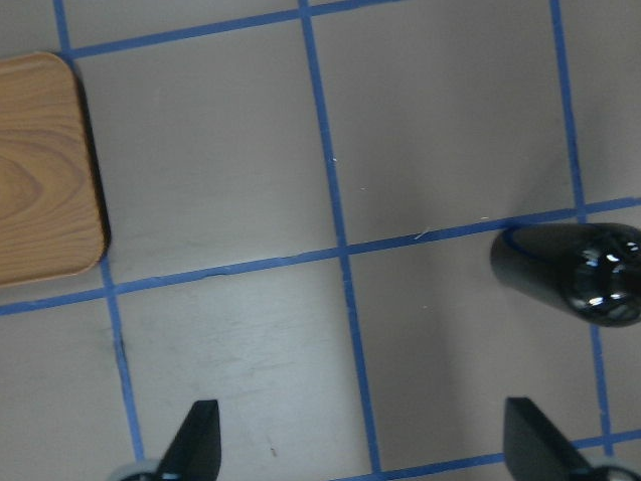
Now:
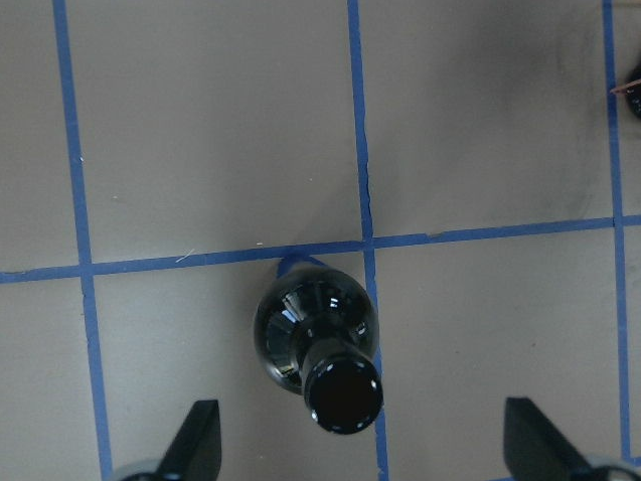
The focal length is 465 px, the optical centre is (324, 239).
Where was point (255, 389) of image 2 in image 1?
[487, 344]
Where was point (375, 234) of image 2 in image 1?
[587, 202]
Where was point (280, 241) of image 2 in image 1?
[502, 214]
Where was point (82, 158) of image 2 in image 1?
[334, 159]
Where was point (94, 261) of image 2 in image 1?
[349, 243]
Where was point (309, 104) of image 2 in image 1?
[520, 92]
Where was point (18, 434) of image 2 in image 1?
[298, 388]
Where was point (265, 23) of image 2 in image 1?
[478, 26]
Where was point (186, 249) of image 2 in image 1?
[423, 227]
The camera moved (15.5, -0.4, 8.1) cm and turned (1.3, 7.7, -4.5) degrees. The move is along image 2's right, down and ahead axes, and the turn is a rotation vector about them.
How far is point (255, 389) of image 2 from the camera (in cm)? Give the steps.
Same point in image 1: (487, 344)
Lens distortion: small
With the camera's turn undone = (487, 344) rotated by (-1.3, -7.7, 4.5) degrees = (412, 361)
Shift in x = 412 − 255 = 157 px
Pixels from centre = 412 − 324 = 88 px
Depth = (focal length × move right − pixels from centre × move ahead) ÷ shift = (465 × 15.5 − 88 × 8.1) ÷ 157 = (7207.5 − 712.8) ÷ 157 = 6494.7 ÷ 157 = 41.4 cm
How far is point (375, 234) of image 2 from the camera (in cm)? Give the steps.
Same point in image 1: (587, 202)
Lens distortion: small
With the camera's turn undone = (587, 202) rotated by (-1.3, -7.7, 4.5) degrees = (511, 232)
Shift in x = 511 − 375 = 136 px
Pixels from centre = 511 − 324 = 187 px
Depth = (focal length × move right − pixels from centre × move ahead) ÷ shift = (465 × 15.5 − 187 × 8.1) ÷ 136 = (7207.5 − 1514.7) ÷ 136 = 5692.8 ÷ 136 = 41.9 cm
